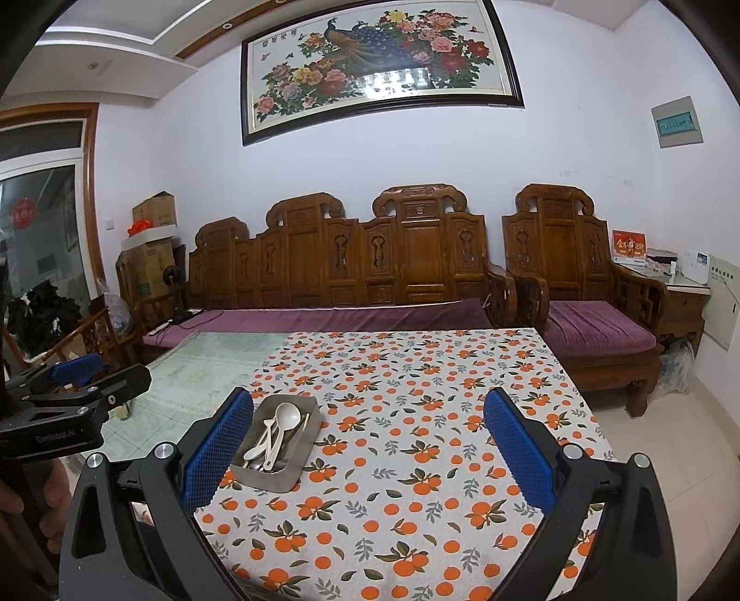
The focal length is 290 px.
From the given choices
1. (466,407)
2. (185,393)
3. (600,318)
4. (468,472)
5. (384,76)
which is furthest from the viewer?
(384,76)

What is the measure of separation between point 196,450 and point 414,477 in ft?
1.348

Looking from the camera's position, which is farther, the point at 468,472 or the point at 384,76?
the point at 384,76

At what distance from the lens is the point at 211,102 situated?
5.009ft

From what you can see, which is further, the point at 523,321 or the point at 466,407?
the point at 523,321

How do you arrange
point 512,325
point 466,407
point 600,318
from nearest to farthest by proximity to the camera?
point 466,407, point 512,325, point 600,318

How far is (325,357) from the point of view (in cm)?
82.4

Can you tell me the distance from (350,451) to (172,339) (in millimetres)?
1422

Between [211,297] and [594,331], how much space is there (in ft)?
7.585

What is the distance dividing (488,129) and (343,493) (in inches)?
68.62

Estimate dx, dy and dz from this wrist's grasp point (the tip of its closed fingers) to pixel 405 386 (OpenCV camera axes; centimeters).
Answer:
(8.5, 13.6, 51.6)

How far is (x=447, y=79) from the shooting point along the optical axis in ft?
3.930

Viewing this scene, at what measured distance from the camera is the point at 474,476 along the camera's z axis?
37.3 cm

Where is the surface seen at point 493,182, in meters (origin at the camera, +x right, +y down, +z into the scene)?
(0.697, -0.719, 1.358)

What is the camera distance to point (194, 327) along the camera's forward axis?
154.1 cm

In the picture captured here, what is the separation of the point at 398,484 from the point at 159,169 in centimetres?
286.8

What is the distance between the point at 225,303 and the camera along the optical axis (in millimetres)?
1853

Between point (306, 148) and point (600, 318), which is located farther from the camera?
point (306, 148)

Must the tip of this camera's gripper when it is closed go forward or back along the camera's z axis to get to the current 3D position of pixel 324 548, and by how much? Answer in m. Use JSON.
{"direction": "forward", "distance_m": 0.152}

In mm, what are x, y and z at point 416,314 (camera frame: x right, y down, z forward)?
(229, 9, 1359)

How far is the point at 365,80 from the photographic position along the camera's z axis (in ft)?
4.279

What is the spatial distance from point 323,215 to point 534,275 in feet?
3.960

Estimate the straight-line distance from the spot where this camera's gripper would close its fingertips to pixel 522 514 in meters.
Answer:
0.366

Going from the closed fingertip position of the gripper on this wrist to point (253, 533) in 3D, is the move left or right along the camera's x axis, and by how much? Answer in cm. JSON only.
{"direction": "left", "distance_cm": 16.8}

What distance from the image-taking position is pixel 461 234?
4.735 feet

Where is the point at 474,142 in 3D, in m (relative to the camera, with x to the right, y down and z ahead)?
(0.594, -0.950, 1.312)

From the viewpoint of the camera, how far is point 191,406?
2.022 feet
